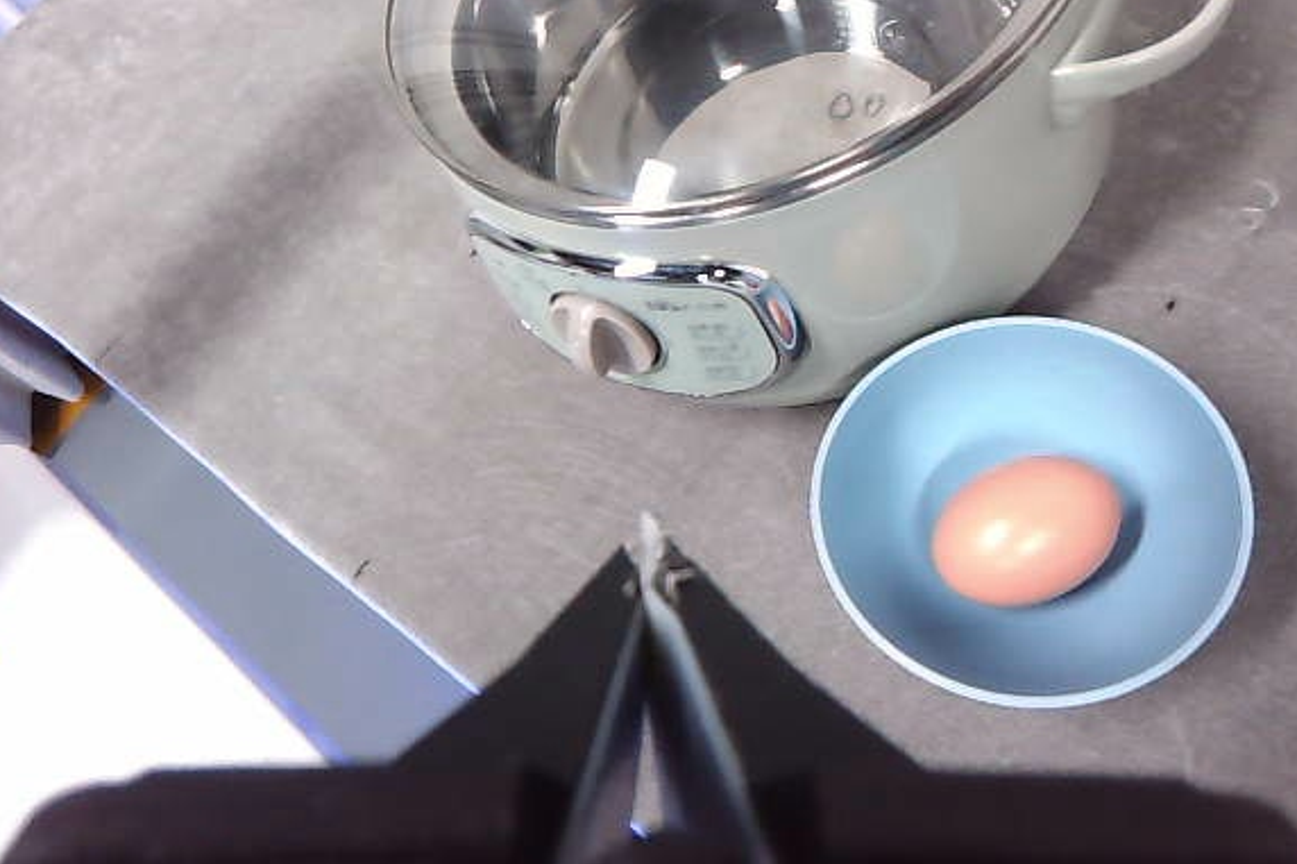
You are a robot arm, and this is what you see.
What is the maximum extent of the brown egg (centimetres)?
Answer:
6.1 cm, roughly.
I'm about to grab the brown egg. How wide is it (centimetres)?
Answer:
My estimate is 4.3 cm.
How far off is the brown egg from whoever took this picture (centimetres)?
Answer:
Estimated at 31.2 cm.
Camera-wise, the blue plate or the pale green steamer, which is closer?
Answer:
The pale green steamer is the nearer one.
